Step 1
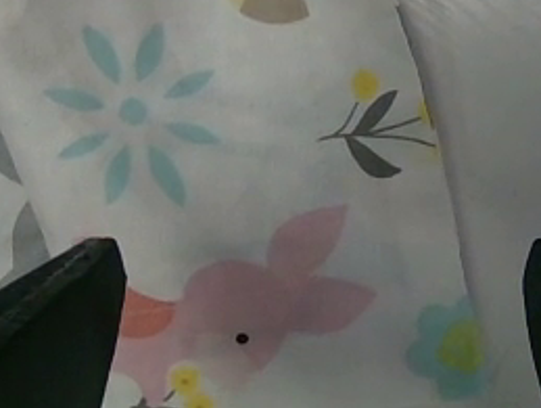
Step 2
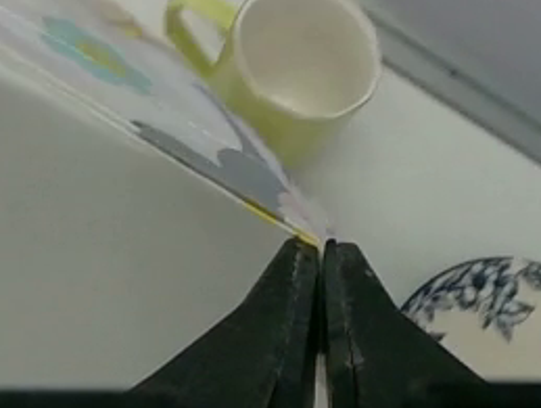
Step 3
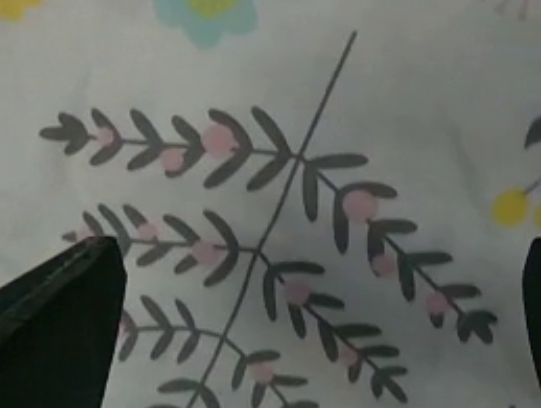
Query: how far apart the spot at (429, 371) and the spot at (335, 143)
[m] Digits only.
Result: 0.057
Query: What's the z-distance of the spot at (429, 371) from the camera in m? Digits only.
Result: 0.191
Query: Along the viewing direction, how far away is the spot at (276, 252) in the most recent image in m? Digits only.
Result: 0.193
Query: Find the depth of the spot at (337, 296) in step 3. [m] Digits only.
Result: 0.192
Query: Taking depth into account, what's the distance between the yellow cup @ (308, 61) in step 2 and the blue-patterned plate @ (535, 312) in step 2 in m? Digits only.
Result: 0.234
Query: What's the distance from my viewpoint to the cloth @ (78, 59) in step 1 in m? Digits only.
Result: 0.200
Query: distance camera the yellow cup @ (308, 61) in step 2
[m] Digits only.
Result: 0.460
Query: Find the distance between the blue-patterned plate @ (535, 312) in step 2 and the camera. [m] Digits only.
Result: 0.546
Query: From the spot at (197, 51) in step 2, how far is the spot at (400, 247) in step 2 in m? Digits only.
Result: 0.182
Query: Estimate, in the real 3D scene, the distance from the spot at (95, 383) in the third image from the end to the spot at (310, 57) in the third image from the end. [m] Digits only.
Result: 0.090
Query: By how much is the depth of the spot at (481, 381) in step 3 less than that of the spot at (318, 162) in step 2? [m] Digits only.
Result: 0.350
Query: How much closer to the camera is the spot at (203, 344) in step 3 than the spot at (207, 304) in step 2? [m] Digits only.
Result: 0.283
